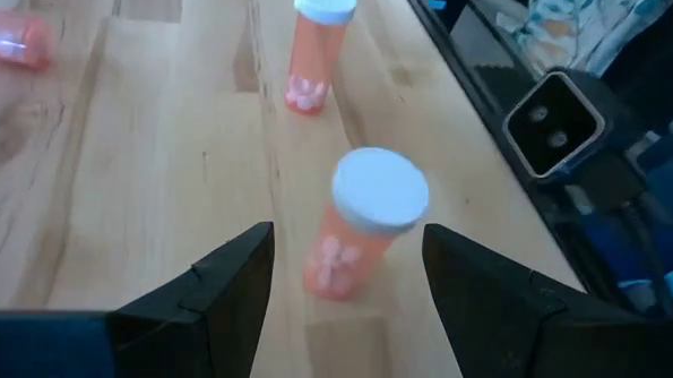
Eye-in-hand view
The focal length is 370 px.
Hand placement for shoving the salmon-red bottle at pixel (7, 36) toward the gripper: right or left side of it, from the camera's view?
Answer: left
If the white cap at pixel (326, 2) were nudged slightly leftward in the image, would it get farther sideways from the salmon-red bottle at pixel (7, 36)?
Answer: no
